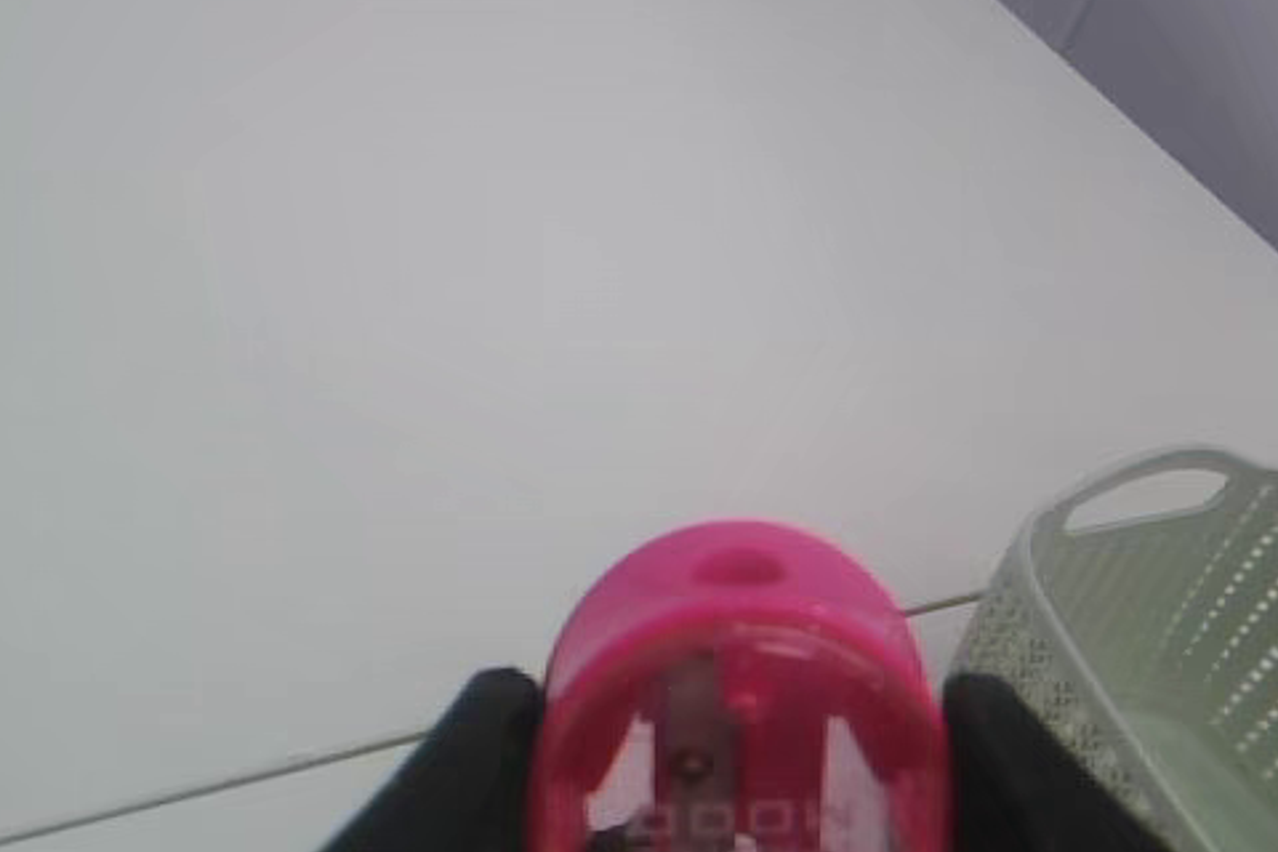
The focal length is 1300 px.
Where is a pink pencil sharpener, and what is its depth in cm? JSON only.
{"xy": [741, 781], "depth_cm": 10.6}
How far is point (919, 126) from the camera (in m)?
0.689
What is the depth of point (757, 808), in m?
0.107
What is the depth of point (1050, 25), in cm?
99.0
